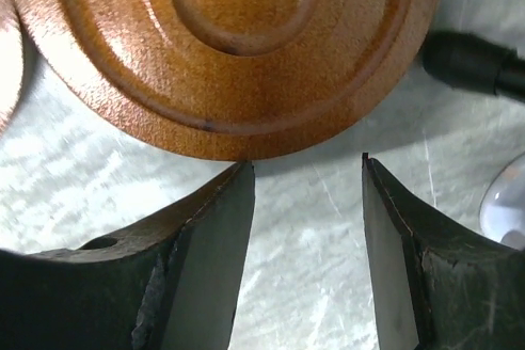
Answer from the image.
Counting only the direction the gripper points, the brown saucer at (x=232, y=10) is ahead of the jaw tips by 1.3 cm.
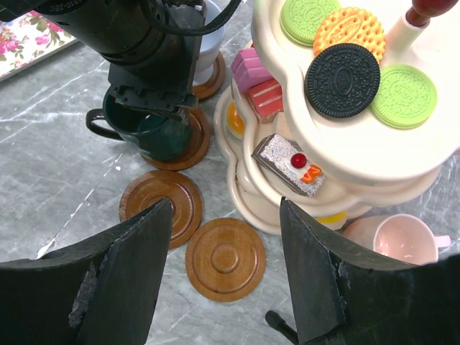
Counting only the direction the gripper points, the pale pink glossy mug is ahead of the jaw tips by 9.8 cm.
